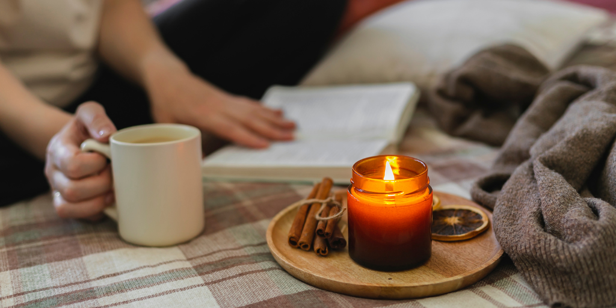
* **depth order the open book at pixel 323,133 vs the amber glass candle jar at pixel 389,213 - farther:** open book
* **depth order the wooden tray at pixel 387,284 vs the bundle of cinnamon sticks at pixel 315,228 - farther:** bundle of cinnamon sticks
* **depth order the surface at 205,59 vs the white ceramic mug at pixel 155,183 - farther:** surface at 205,59
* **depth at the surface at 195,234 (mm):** 630
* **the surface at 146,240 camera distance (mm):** 606
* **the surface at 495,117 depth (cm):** 88.4
